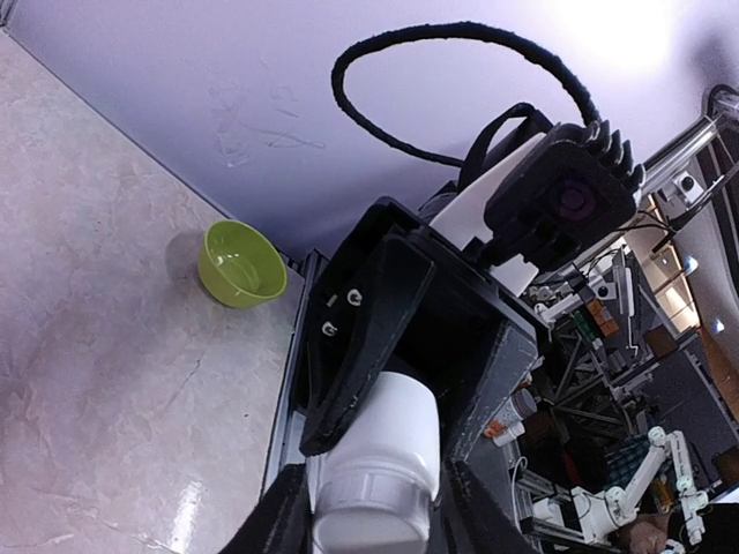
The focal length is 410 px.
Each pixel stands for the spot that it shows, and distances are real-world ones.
Judging from the image, how far is the spot at (722, 267) from the spot at (101, 57)? around 555.1 centimetres
Judging from the image, how far is the spot at (445, 141) from the spot at (602, 523)? around 87.5 centimetres
Judging from the image, how far is the spot at (590, 155) from the spot at (693, 241)? around 544.7 centimetres
How far does the camera sit from the spot at (722, 267)? around 358.6 centimetres
So how far away from us is the spot at (590, 155) in this picture? around 9.9 centimetres
